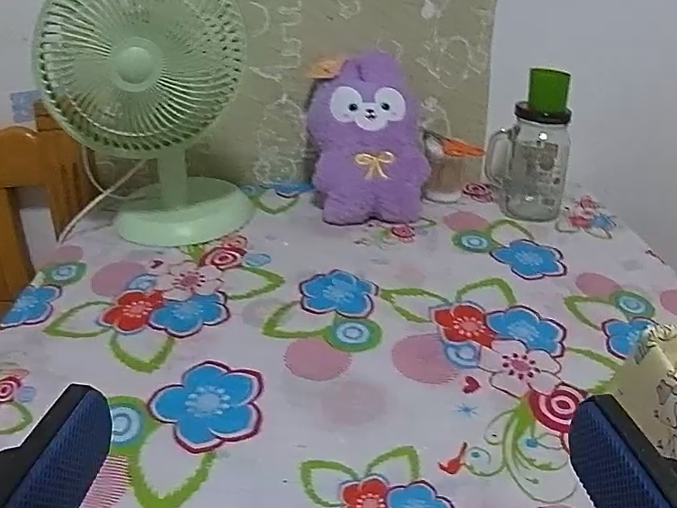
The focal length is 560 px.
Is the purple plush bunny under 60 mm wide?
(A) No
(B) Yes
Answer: (A)
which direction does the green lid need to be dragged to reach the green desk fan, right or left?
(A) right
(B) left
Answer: (B)
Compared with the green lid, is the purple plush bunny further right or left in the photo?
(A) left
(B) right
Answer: (A)
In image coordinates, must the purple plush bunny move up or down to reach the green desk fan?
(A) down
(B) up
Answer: (B)
